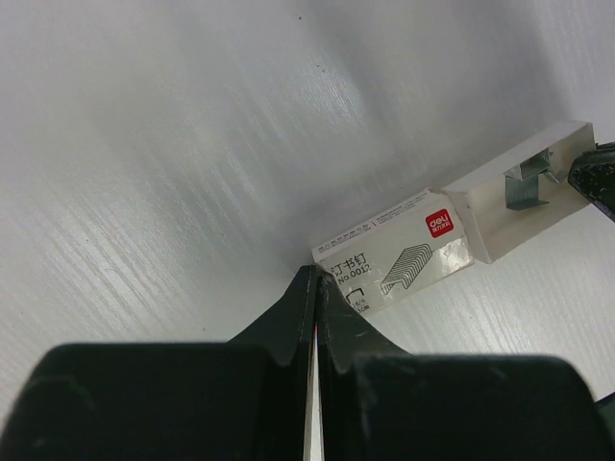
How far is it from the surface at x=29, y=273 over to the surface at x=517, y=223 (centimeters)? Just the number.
17.9
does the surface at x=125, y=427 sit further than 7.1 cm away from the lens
No.
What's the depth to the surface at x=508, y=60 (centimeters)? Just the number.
13.7
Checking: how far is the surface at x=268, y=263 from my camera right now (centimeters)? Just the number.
14.7
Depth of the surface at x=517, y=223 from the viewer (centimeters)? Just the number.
13.8
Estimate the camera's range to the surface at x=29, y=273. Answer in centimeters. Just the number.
13.4
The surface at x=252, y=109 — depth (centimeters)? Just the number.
12.9
